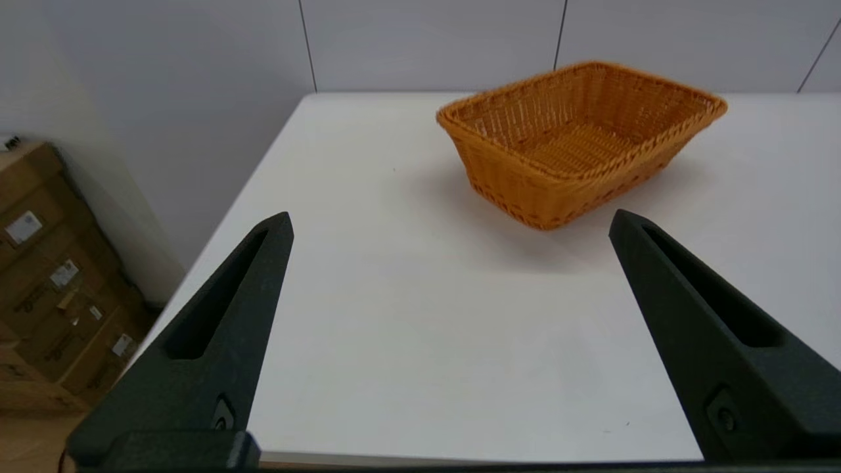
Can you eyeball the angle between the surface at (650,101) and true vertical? Roughly 8 degrees
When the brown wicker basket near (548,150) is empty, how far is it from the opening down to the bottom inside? Roughly 8.6 cm
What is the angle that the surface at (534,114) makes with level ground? Roughly 79 degrees
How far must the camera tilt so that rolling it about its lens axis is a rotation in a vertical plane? Roughly 41 degrees
